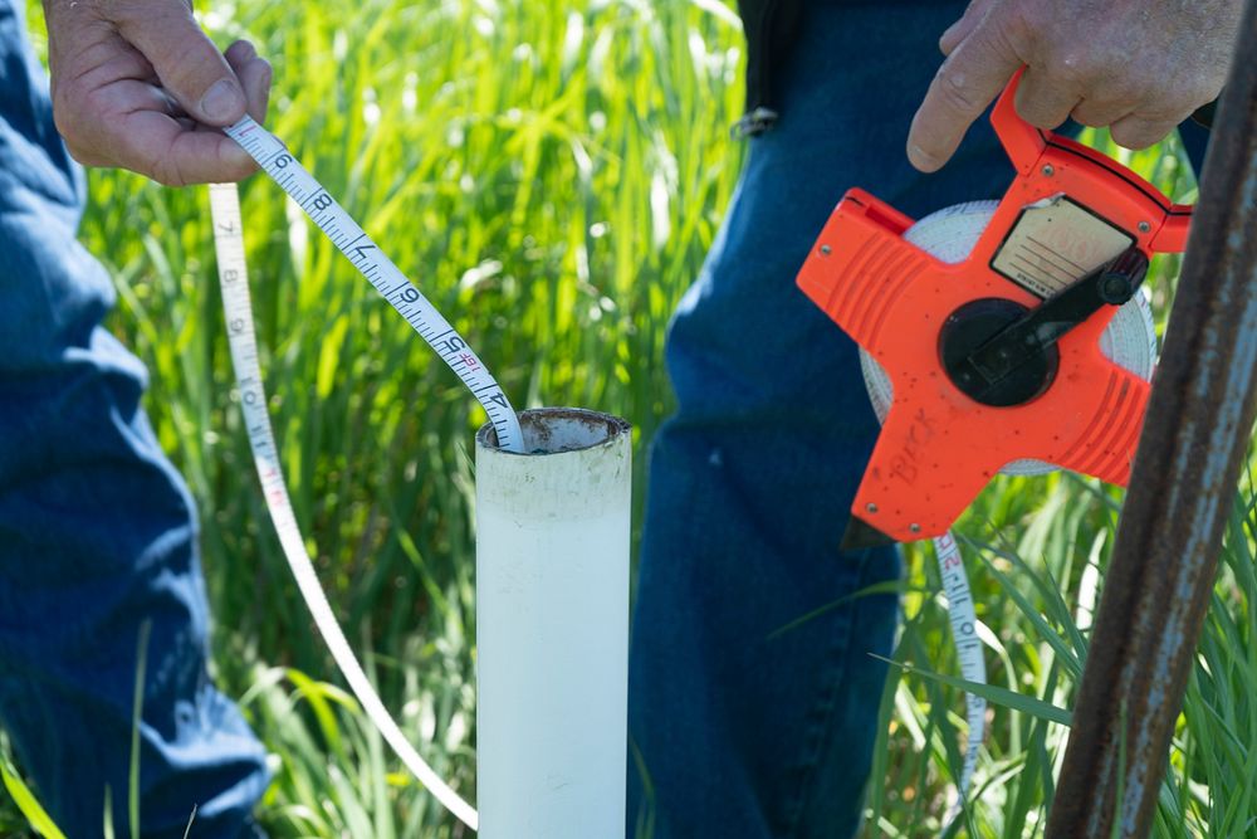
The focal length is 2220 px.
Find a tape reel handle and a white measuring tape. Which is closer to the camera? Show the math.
Tape reel handle: at (1041, 140), depth: about 111.9 cm
White measuring tape: at (380, 274), depth: about 98.0 cm
Compare the depths: 98.0 < 111.9
Answer: white measuring tape
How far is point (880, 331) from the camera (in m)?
1.168
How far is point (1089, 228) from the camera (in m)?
1.115
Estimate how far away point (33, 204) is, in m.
1.368
